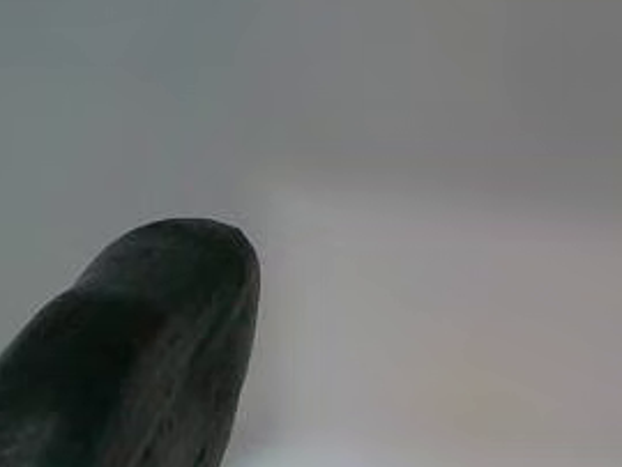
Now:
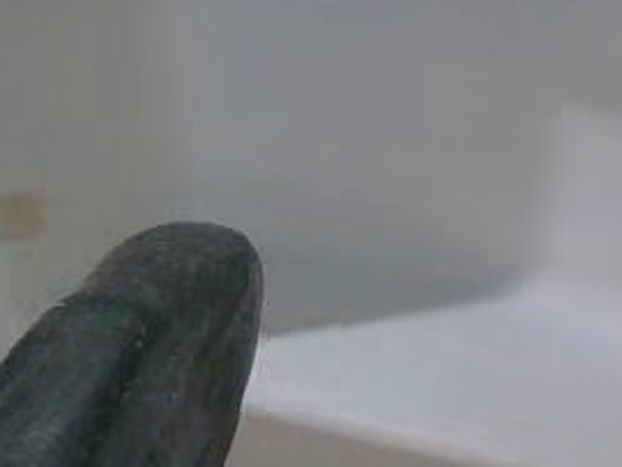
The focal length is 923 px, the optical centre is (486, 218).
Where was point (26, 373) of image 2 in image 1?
on the gripper
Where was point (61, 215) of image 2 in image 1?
out of view
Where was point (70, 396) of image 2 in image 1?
on the gripper
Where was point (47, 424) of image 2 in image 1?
on the gripper
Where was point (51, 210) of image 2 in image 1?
out of view
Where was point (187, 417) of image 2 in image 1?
on the gripper
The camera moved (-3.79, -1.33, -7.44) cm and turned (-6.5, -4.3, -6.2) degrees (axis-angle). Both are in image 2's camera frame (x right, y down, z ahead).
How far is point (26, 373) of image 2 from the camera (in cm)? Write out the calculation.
Same point in image 1: it moves with the camera, so can't triangulate
Depth by eye ~ 6.6 cm
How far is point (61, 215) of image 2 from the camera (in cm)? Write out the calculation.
Same point in image 1: out of view, so can't triangulate
Depth by eye ~ 25.9 cm
